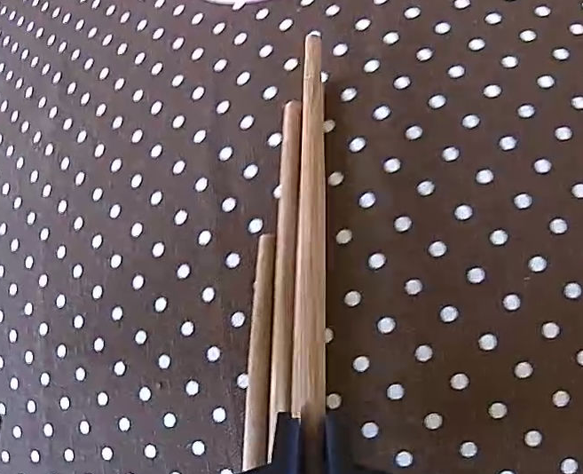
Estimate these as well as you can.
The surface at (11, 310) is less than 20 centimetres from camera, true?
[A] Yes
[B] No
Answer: A
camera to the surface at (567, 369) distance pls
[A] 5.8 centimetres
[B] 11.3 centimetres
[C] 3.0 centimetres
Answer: B
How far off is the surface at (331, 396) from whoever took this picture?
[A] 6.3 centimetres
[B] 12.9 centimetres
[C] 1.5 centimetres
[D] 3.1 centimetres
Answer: B
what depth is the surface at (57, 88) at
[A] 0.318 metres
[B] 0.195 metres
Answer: B
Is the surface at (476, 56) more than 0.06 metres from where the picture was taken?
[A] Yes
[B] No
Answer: A
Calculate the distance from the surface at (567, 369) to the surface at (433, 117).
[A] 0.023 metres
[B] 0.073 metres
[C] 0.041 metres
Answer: B
